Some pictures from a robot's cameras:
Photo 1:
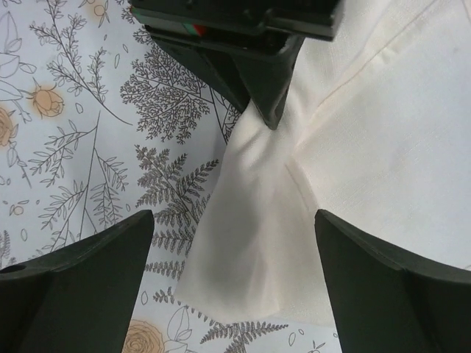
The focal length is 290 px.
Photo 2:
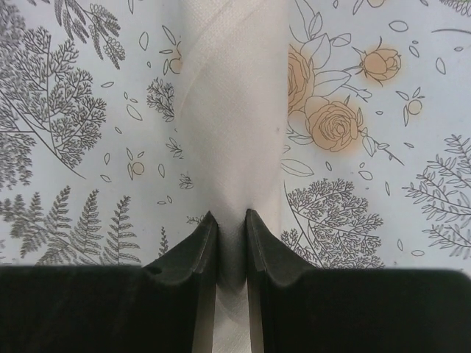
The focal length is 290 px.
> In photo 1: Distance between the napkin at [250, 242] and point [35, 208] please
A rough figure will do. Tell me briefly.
Straight line: 14 cm.
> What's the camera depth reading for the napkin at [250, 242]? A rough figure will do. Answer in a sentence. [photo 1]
It's about 18 cm away.
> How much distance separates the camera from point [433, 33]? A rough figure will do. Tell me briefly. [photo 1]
19 cm, roughly.
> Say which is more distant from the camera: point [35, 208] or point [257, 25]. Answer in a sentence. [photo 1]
That would be point [35, 208].
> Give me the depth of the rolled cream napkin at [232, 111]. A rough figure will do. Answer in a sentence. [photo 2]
I'd estimate 12 cm.
